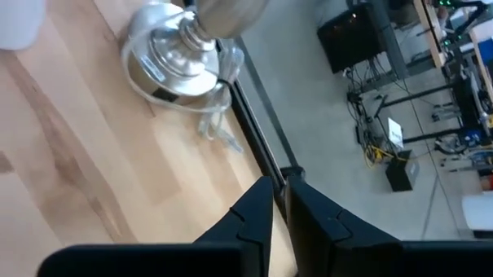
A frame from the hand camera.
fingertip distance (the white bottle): 32 cm
